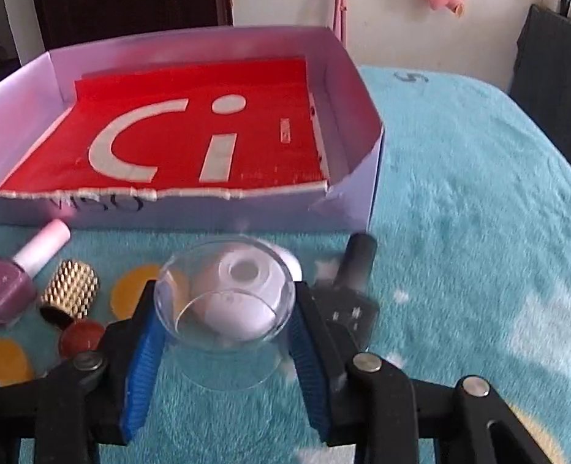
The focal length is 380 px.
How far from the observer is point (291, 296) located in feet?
0.351

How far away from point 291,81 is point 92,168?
0.675 feet

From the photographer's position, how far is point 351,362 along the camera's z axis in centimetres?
8.3

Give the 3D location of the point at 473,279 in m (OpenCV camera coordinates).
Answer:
(0.105, 0.028, 0.189)

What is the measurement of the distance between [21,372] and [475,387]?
6.56 inches

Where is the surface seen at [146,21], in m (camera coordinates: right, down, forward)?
(-0.392, -0.616, 0.922)

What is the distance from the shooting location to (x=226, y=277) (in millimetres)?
99

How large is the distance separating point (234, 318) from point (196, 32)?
32.0 centimetres

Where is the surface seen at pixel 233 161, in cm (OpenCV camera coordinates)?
(-3.7, -5.1, 26.5)

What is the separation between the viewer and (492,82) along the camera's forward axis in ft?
4.069

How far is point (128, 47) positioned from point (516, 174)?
380mm

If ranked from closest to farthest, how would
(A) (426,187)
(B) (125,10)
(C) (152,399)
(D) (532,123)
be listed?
(C) (152,399), (A) (426,187), (D) (532,123), (B) (125,10)

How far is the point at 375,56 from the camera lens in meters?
1.205

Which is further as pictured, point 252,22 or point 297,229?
point 252,22

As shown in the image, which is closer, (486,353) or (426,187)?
(486,353)

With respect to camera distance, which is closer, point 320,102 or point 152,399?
point 152,399

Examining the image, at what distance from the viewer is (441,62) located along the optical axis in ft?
3.946

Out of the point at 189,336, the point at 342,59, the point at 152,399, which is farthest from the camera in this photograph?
the point at 342,59

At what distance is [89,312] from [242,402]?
9.0 cm

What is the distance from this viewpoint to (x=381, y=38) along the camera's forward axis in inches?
45.66

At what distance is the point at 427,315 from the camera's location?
17.5 cm

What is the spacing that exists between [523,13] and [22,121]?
1.561 meters

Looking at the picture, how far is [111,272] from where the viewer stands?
0.627 feet
